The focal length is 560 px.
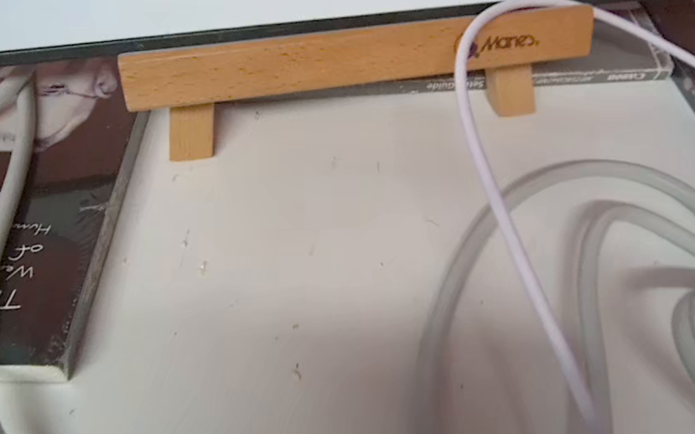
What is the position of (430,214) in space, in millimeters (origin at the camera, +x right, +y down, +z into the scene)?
(35, -2, 239)

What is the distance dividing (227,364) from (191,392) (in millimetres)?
14

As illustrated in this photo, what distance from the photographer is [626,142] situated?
0.869ft

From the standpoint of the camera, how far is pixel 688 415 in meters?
0.20

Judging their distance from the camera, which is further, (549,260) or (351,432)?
(549,260)

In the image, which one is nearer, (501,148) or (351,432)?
(351,432)

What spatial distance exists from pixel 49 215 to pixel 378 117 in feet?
0.48

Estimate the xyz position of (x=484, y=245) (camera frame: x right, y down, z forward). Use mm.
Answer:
(55, 9, 229)

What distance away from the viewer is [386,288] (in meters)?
0.22

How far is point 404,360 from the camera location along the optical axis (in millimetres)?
205

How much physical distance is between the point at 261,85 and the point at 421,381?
0.12m

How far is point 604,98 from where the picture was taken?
28.0 cm

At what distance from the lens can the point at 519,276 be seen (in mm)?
219

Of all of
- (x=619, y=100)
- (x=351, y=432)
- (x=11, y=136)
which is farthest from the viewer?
(x=619, y=100)

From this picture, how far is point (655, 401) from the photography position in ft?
0.65

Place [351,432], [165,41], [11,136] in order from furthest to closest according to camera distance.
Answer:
1. [11,136]
2. [165,41]
3. [351,432]

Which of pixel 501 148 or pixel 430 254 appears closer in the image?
pixel 430 254

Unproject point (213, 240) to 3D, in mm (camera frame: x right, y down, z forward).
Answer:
(-54, 8, 227)

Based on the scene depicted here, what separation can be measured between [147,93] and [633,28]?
213 millimetres

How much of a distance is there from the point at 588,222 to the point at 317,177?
116 mm

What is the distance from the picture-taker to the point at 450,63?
0.732 ft

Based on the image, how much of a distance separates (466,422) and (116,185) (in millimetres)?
155

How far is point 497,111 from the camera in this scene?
0.27 metres
